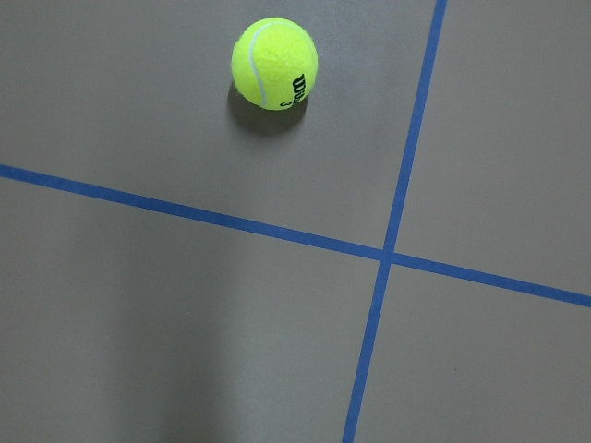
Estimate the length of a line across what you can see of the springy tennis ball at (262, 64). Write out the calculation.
True size ≈ 6.6 cm
Edge pixels: (231, 64), (317, 64)
Apparent size = 317 - 231 = 86 px
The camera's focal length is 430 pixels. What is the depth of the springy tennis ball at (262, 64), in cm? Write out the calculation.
Depth = focal length × true size / apparent size = 430 × 6.6 / 86 = 33.0 cm
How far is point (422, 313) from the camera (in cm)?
37.6
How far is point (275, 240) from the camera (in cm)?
36.8
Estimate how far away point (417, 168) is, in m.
0.380
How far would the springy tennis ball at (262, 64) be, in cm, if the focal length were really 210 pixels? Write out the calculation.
Depth = focal length × true size / apparent size = 210 × 6.6 / 86 = 16.1 cm
